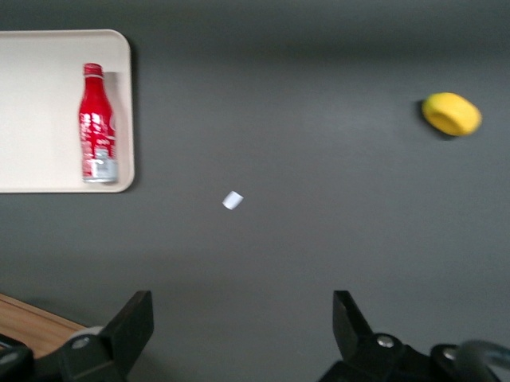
Q: Sanity check: how long is the bottle really?
A: It's 7.6 in long.
